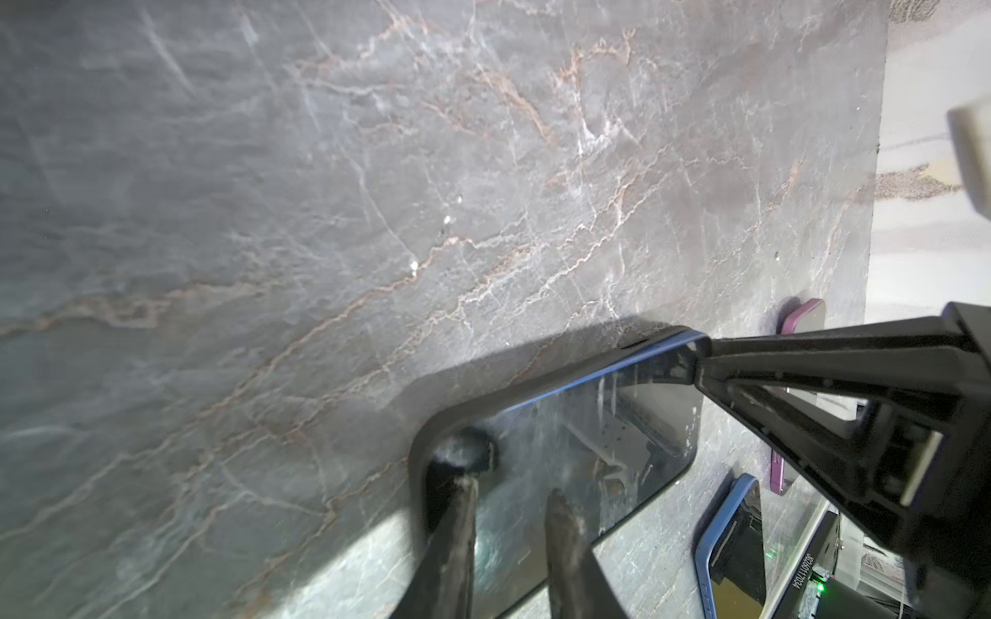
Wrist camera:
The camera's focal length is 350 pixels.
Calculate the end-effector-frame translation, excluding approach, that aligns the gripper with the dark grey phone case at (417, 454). left 0.024 m, up 0.010 m
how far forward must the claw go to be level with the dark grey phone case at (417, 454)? 0.007 m
